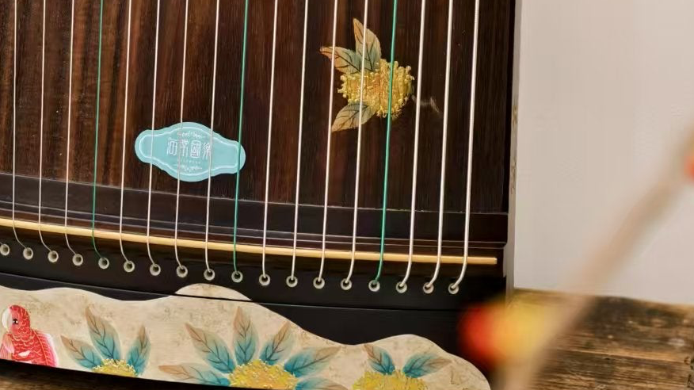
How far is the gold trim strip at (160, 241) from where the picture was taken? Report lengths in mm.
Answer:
1029 millimeters
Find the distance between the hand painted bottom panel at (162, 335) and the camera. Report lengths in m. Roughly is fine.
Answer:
1.03 meters
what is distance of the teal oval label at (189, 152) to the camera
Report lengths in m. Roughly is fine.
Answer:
1.04 meters
